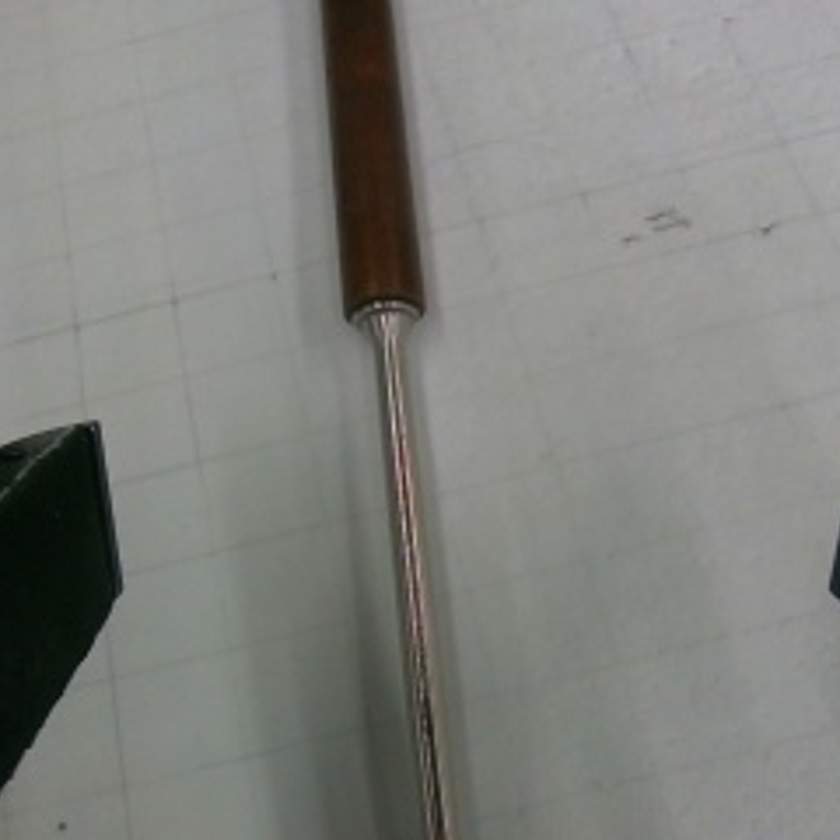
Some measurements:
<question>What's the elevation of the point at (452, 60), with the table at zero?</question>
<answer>0 centimeters</answer>
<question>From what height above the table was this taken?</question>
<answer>15 centimeters</answer>
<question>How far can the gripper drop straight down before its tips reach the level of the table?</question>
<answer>4 centimeters</answer>
